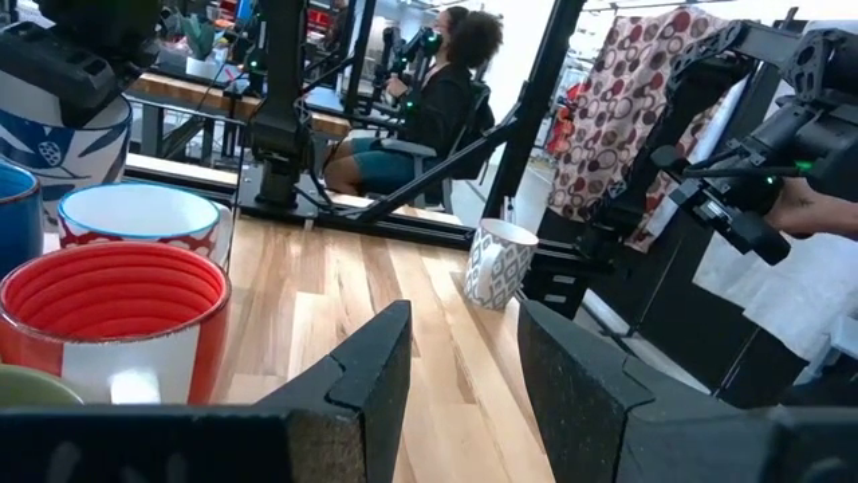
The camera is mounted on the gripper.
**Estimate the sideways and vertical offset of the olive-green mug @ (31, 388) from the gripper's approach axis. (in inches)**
6.2 to the left, then 1.9 down

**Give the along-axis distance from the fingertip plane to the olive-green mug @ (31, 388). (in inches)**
1.3

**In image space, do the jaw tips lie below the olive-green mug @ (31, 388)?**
No

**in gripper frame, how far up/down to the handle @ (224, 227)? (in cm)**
3.6 down

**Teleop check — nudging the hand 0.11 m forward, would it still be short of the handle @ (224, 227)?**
Yes

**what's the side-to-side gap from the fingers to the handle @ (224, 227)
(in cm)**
15.5 to the left

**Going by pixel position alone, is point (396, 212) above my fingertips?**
Yes

